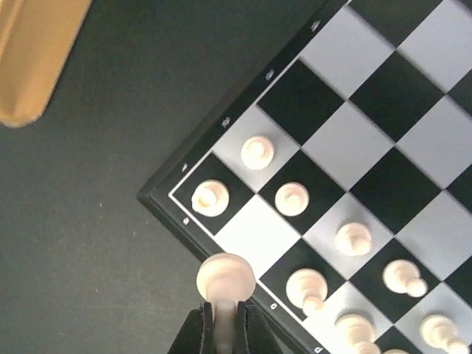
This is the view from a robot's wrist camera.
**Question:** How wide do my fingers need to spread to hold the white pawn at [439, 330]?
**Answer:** 1.4 centimetres

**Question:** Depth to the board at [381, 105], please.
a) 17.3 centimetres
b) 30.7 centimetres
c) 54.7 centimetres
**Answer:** a

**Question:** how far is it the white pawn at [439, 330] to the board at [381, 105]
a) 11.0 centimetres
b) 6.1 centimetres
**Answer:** a

